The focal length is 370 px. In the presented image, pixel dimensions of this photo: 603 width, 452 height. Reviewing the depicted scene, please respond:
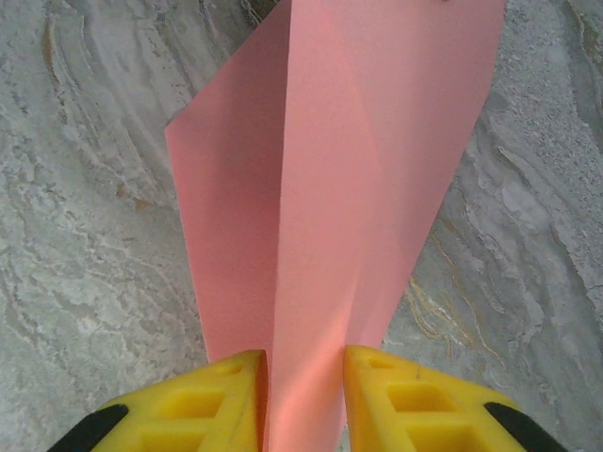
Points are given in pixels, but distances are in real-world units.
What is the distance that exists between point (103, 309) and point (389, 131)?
105 mm

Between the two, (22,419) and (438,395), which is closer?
(438,395)

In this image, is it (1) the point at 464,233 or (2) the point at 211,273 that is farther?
(1) the point at 464,233

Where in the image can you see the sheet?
(330,141)

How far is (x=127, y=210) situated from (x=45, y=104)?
0.147 ft

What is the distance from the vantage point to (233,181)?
123 mm

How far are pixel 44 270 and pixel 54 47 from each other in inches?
3.02

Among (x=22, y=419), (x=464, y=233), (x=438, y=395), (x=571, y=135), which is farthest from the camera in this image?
(x=571, y=135)

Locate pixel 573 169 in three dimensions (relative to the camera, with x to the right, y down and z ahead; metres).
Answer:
(0.124, -0.026, 0.167)

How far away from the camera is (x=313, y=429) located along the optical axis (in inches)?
3.67

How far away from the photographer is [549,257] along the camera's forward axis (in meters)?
0.149

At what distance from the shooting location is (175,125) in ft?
0.412

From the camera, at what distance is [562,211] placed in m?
0.158

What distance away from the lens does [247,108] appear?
0.132 meters

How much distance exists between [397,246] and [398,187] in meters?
0.020

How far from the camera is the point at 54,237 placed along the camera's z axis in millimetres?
107

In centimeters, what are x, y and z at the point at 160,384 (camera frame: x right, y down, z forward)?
(-2.8, 3.1, 7.2)

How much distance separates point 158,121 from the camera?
125 millimetres
